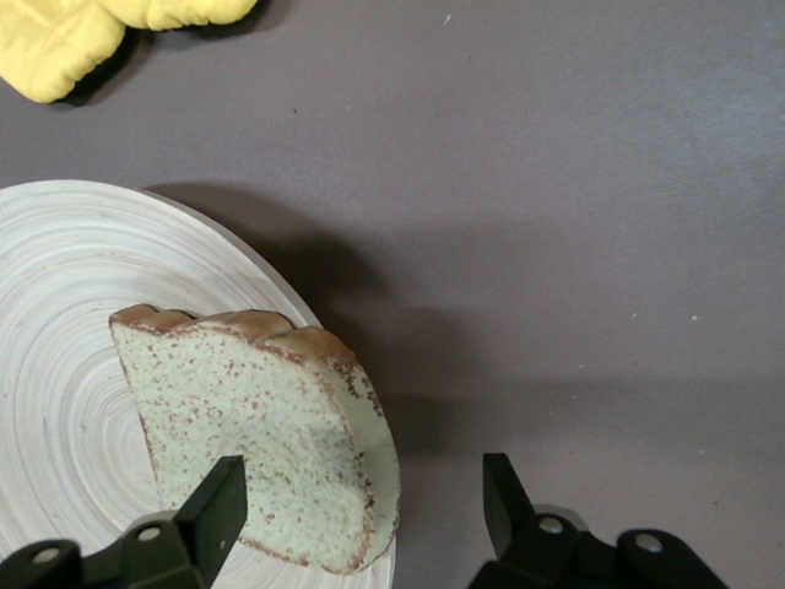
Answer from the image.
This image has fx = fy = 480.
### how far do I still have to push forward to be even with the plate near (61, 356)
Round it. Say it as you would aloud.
nine centimetres

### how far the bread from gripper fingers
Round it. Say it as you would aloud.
four centimetres

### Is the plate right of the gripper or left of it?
left

